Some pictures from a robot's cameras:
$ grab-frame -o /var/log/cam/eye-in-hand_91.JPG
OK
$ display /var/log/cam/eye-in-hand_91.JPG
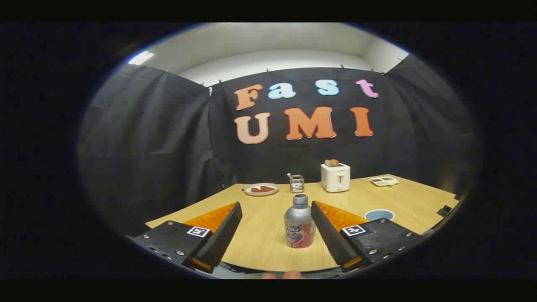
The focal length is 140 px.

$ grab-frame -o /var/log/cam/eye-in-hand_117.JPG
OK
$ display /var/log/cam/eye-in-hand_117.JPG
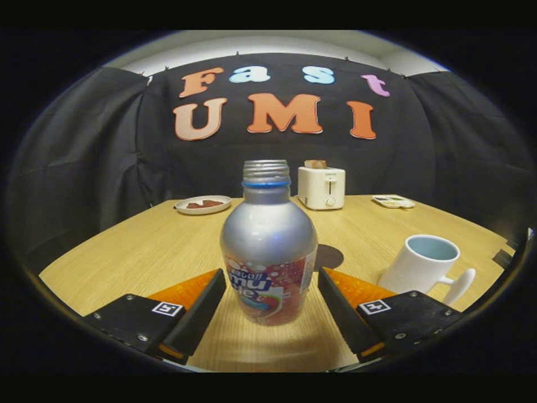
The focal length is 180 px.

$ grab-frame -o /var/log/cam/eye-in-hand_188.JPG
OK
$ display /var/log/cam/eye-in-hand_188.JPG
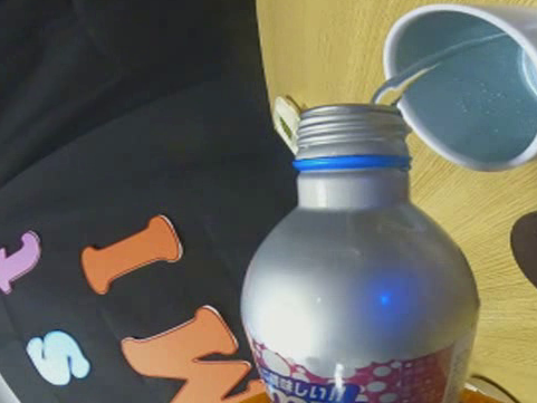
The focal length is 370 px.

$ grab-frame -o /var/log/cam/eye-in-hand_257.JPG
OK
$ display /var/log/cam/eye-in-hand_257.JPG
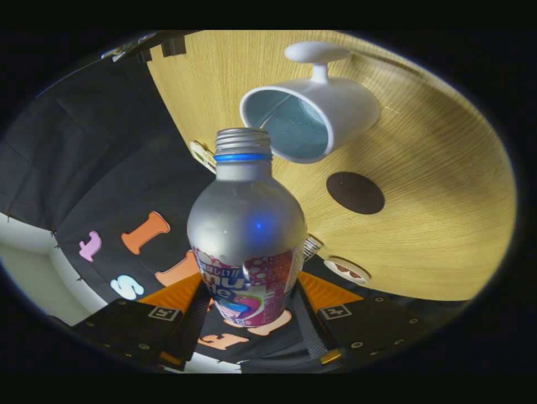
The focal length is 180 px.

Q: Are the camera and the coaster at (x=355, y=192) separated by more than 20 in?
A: No
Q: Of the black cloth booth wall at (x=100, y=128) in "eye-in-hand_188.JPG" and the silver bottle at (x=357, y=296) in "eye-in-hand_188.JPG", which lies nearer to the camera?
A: The silver bottle
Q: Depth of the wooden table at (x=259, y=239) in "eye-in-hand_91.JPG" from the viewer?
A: 11.8 in
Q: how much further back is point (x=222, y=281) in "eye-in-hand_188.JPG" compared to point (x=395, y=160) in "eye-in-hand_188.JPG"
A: 26.2 in
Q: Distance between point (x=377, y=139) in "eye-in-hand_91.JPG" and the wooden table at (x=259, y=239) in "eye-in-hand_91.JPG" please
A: 37.4 in
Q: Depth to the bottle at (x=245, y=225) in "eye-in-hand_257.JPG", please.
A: 3.1 in
